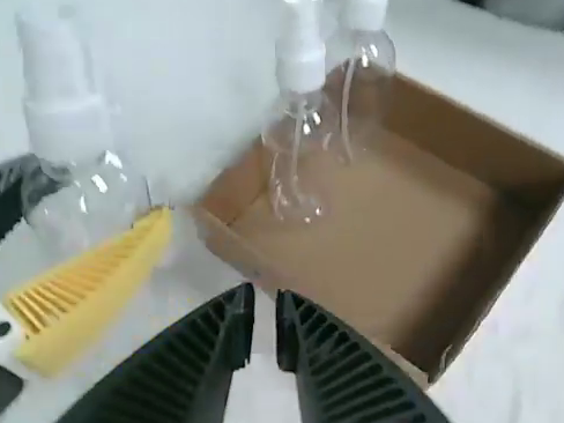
Tell me the distance between the camera and the spot at pixel 205,246. Use centimetres. Answer: 33.7 cm
Is it the spot at pixel 317,267 or the spot at pixel 294,321 that's closer to the camera? Answer: The spot at pixel 294,321
the spot at pixel 496,53 further than 20 cm from cam Answer: Yes
What's the distance to the spot at pixel 437,29 from the camera position in centimetres? Answer: 44.4 cm
How far does the camera sit from the spot at pixel 354,296 in centimetres? Answer: 32.7 cm
Using depth, how far is the spot at pixel 317,267 from the spot at pixel 205,246 in centimetres? Answer: 7.4 cm
What's the depth of the spot at pixel 436,128 in this frame in centimetres? Answer: 35.4 cm
